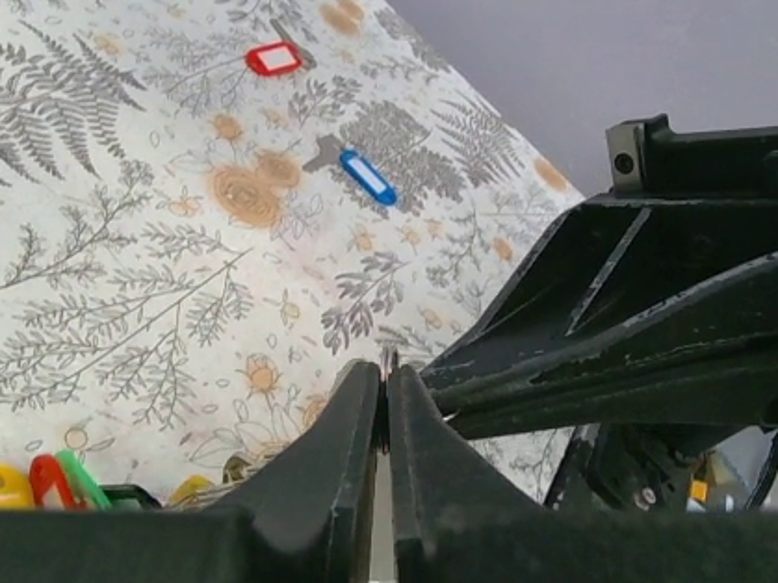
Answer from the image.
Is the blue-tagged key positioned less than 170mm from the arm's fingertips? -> no
